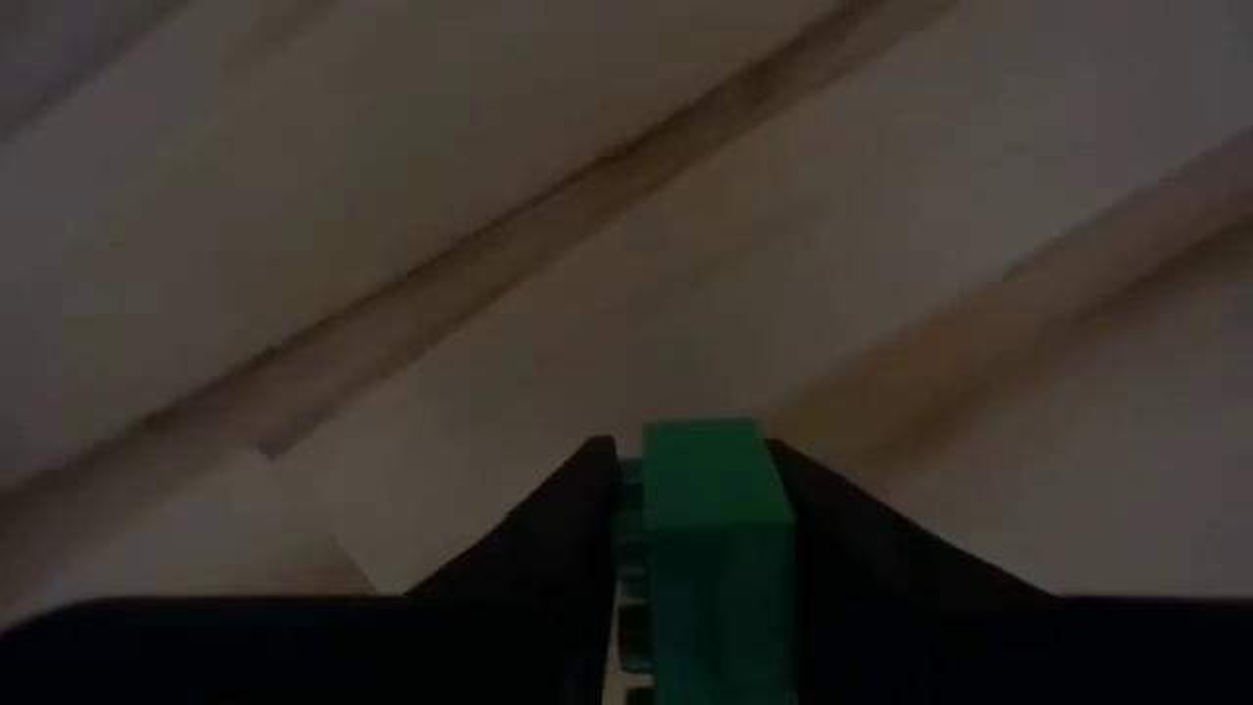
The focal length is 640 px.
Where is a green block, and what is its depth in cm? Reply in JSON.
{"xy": [719, 531], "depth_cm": 7.7}
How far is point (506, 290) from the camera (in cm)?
11.5
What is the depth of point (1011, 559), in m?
0.126
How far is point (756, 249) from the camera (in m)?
0.112
